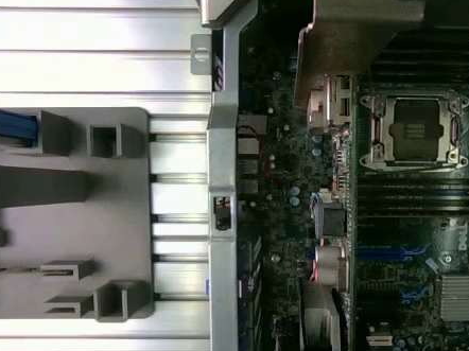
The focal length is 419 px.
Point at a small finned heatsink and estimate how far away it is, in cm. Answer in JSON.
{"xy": [463, 298], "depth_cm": 40.1}
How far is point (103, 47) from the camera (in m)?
0.40
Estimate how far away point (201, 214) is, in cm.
41.4
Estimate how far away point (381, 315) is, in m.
0.41
